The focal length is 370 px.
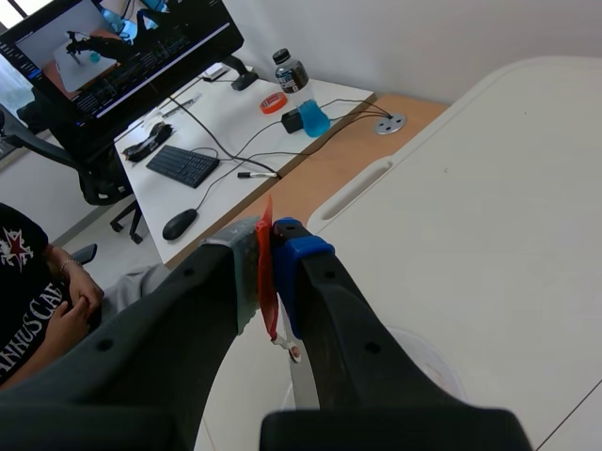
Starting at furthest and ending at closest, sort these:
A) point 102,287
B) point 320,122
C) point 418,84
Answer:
point 102,287 > point 320,122 > point 418,84

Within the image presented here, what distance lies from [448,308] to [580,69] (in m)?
0.30

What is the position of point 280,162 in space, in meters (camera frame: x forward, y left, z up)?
(0.960, 0.067, 0.160)

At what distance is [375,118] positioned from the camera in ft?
2.97

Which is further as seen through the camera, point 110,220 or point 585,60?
point 110,220

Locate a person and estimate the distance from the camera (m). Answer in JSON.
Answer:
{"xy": [38, 300], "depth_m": 1.020}

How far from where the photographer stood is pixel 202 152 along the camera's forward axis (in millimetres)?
1226

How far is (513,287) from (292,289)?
8.95 inches

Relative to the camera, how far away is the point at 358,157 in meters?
0.83

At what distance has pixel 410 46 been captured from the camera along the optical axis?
0.78 m

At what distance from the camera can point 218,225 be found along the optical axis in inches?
36.04

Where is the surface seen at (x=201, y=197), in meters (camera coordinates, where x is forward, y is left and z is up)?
(1.025, 0.291, 0.072)

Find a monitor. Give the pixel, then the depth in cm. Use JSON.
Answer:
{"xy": [112, 56], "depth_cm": 110.4}

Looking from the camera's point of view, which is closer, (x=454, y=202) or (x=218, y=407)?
(x=218, y=407)

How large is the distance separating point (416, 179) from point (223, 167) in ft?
2.61

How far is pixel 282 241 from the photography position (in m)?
0.11

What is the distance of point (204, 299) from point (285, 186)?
0.81m

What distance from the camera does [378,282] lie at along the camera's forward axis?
1.064 feet

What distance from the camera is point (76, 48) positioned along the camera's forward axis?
1055 millimetres

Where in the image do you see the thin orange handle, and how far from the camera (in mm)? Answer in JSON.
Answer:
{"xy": [265, 267], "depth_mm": 122}

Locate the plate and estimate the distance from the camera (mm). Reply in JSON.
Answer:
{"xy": [425, 359], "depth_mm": 263}
